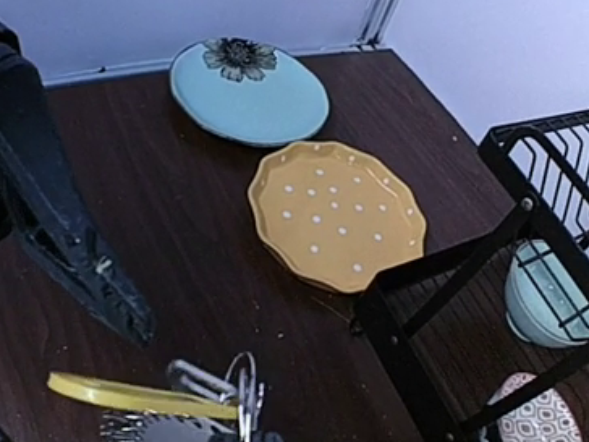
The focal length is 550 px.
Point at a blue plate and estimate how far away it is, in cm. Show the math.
Location: (246, 91)
Edge pixels: (171, 69), (327, 116)
Apparent span = sqrt((327 - 171)^2 + (116 - 69)^2) = 163 px
Actual span ≈ 19.9 cm
Depth = focal length * actual span / apparent span = 550 * 19.9 / 163 = 67.1 cm
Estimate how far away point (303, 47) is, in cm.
86.8
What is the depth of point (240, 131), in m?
0.621
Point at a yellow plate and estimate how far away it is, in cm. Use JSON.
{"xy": [335, 214], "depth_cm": 57.1}
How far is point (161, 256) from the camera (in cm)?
50.2
